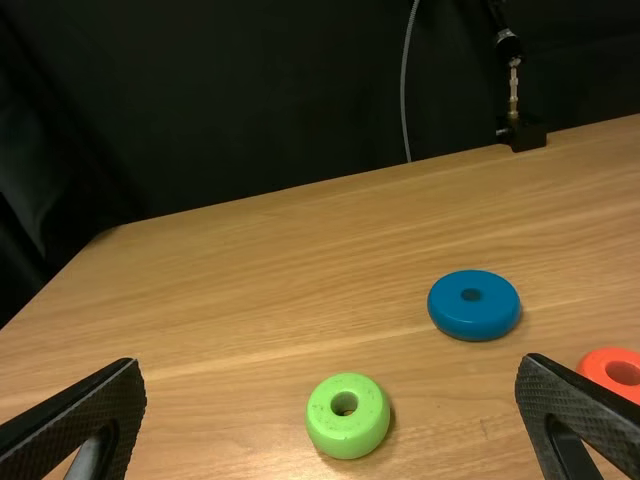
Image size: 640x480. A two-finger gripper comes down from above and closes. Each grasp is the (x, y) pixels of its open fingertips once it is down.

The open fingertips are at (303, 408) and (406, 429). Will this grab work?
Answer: Yes

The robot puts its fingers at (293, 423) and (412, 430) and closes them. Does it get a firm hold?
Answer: Yes

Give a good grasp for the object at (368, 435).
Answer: [[292, 440], [406, 403]]

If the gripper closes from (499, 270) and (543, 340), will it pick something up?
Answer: No

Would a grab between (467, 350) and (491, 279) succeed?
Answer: Yes

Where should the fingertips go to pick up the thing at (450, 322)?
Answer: [[414, 309], [535, 311]]

